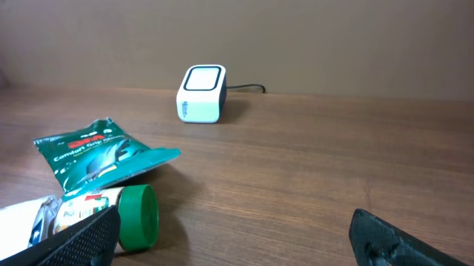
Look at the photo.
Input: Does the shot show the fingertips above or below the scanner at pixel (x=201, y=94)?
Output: Below.
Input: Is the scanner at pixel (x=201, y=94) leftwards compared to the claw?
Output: yep
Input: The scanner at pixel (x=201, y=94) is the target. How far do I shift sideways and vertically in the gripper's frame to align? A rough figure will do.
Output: 3in to the left, 2in down.
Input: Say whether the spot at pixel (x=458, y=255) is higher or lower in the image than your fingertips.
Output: Lower.
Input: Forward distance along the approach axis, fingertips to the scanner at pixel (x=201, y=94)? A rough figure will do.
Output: Approx. 15in.
